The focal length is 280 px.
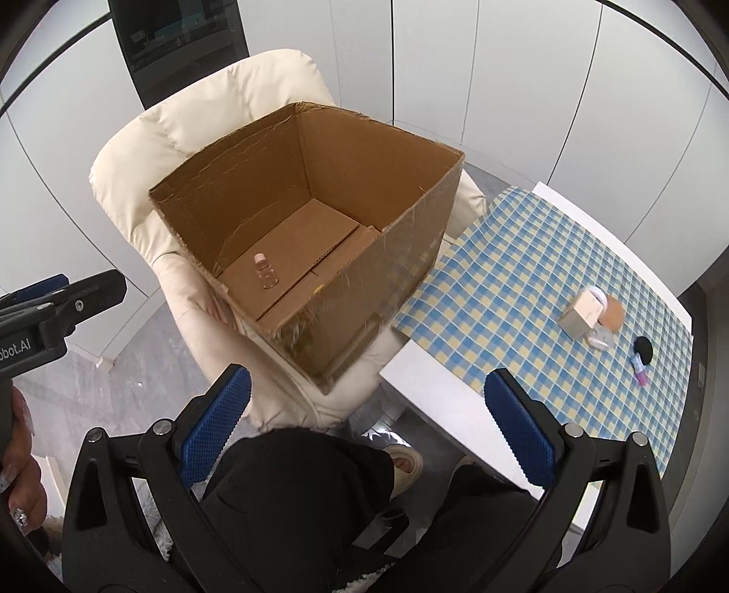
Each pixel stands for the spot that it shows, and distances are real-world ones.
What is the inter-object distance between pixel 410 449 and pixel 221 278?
578mm

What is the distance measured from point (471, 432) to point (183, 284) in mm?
423

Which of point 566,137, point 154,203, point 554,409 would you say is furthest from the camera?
point 566,137

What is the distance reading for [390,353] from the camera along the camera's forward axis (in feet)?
1.327

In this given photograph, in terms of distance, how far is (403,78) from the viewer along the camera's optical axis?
1.122m

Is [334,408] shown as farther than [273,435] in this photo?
Yes

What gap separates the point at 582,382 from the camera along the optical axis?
0.300 meters

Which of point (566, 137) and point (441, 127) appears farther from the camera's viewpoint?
point (441, 127)

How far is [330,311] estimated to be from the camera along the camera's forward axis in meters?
0.222

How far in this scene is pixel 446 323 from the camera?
0.359 meters

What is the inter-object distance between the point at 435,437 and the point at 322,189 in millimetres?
682

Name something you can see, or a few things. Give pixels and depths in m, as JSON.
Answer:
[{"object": "bench", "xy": [524, 273], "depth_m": 0.396}, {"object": "wooden block", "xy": [581, 317], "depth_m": 0.299}, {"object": "small bottle", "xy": [266, 273], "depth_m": 0.444}]

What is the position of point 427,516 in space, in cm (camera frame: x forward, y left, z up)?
(56.1, -16.7, -61.8)

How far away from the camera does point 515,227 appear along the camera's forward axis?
0.445 m

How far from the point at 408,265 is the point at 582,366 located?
12.06 inches

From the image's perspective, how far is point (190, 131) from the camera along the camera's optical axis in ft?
1.252

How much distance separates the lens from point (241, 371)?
9.8cm

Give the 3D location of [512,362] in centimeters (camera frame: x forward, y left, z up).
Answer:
(32.8, -19.4, -9.9)
